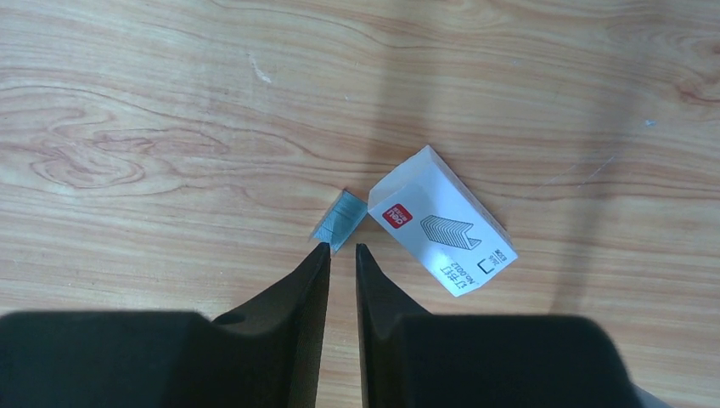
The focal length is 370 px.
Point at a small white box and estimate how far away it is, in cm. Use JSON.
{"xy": [424, 206], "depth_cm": 13.0}
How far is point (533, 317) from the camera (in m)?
0.033
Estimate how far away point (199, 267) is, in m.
0.167
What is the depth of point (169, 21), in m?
0.123
